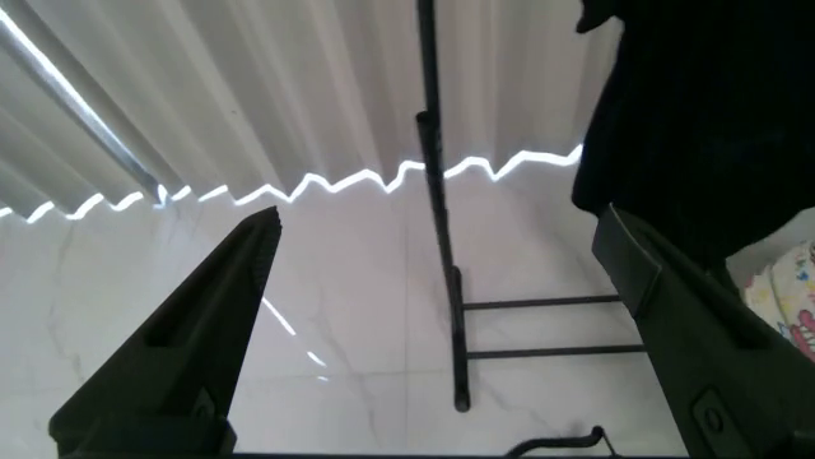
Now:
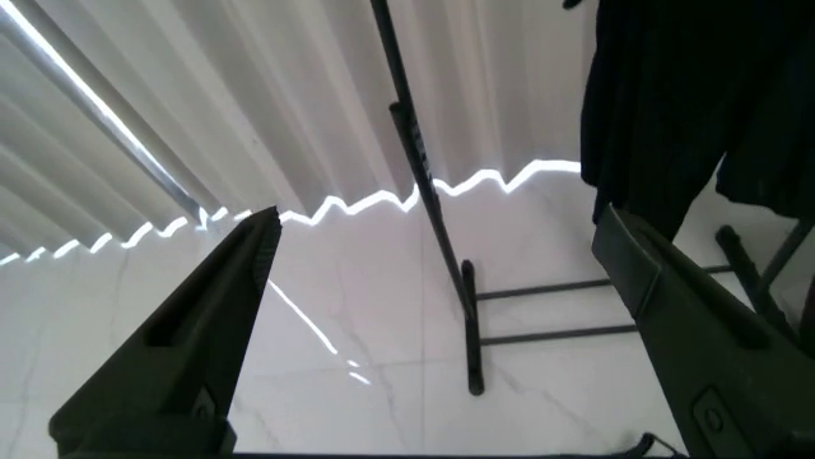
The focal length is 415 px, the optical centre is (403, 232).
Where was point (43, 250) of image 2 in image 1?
out of view
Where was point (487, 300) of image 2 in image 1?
[474, 310]
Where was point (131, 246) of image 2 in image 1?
[78, 218]
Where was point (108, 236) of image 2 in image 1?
[50, 206]
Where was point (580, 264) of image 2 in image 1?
[567, 278]
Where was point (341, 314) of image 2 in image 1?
[320, 315]
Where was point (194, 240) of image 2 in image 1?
[151, 218]
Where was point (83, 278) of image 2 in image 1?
[17, 253]
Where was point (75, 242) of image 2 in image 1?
[8, 211]
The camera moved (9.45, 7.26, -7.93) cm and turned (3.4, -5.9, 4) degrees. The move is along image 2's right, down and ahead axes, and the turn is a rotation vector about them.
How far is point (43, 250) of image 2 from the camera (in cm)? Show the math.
Same point in image 1: out of view, so can't triangulate
Estimated depth ≈ 190.5 cm
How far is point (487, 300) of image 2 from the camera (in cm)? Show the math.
Same point in image 1: (474, 310)
Lens distortion: small
With the camera's turn undone = (474, 310) rotated by (-3.4, 5.9, -4) degrees = (527, 331)
Parallax in x = 527 - 487 = 40 px
Pixels from centre = 527 - 403 = 124 px
Depth = (focal length * move right - pixels from centre * move ahead) / parallax = (415 * 9.45 - 124 * (-7.93)) / 40 = (3921.75 - (-983.32)) / 40 = 4905.07 / 40 = 122.6 cm
